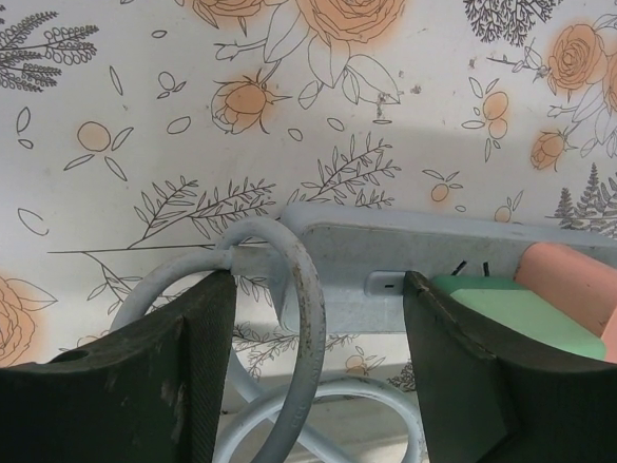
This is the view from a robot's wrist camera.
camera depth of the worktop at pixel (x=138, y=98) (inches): 5.1
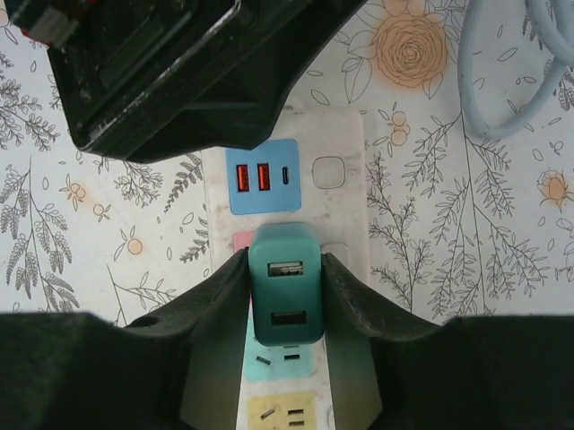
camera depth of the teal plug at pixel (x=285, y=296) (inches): 5.0
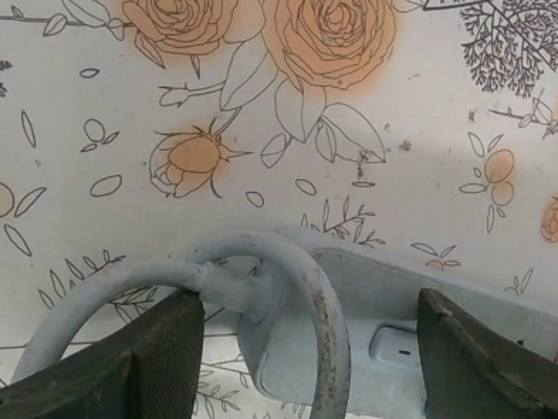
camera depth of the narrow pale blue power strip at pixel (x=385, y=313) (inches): 6.2
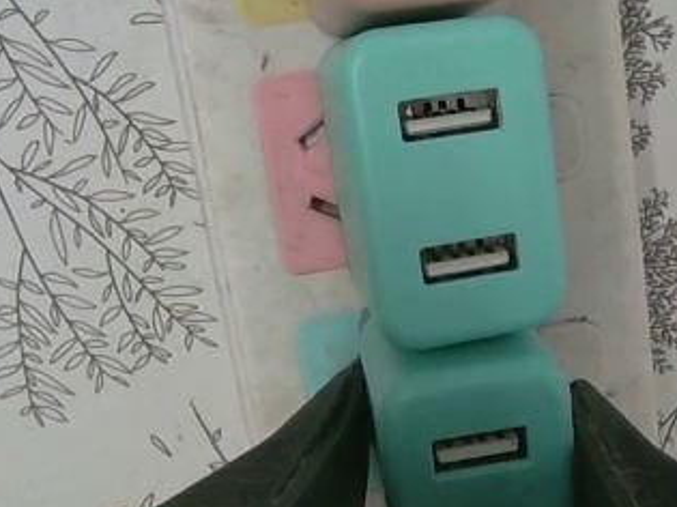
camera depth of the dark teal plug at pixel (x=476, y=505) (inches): 4.5
